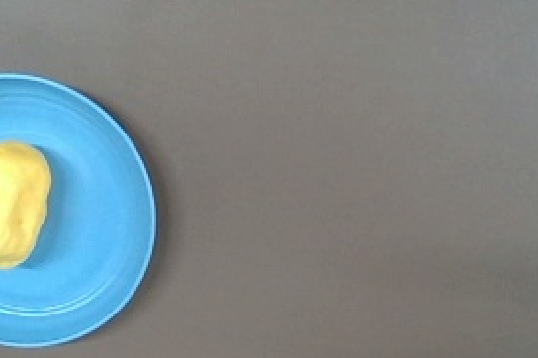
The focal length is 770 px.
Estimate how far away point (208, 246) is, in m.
0.58
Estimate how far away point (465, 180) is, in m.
0.56
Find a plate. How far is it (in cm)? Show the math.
Pixel: (84, 271)
Edges: (17, 74), (17, 347)
Span in the image = 347 - 74 = 273 px
Physical span: about 20.1 cm
Depth = focal length * physical span / span in the image = 770 * 20.1 / 273 = 56.7 cm
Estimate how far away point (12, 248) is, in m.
0.53
